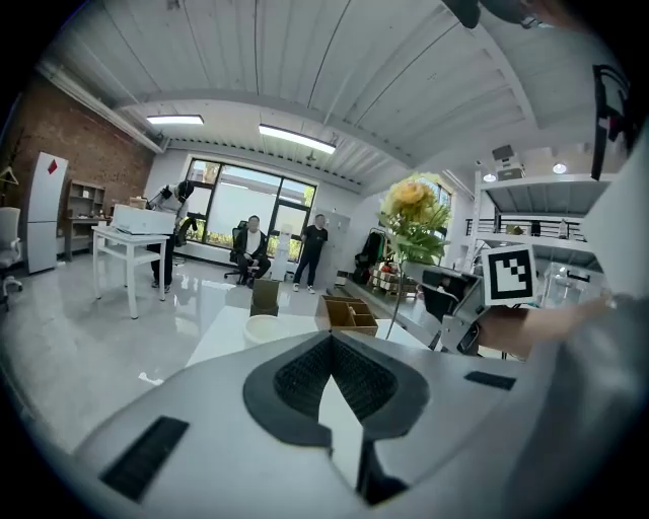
Q: Length of the straight line joining the surface at [238, 234] and the surface at [349, 135]?
A: 2.38 m.
Q: Distance, the surface at [234, 281] to the surface at [319, 152]?
A: 3.00 m.
Q: Pick the farther one: the surface at [236, 298] or the surface at [243, 251].
A: The surface at [243, 251].
Q: The surface at [212, 139] nearer to the lens than the surface at [349, 135]? (Y/N)
A: N.
Q: Camera-to-surface at [238, 234] range?
A: 2.48 m.
Q: How far from the camera would you say the surface at [234, 281] is?
A: 2.56 m.
Q: Is the surface at [319, 152] nearer than 5 m to the camera or not? (Y/N)
A: Y.
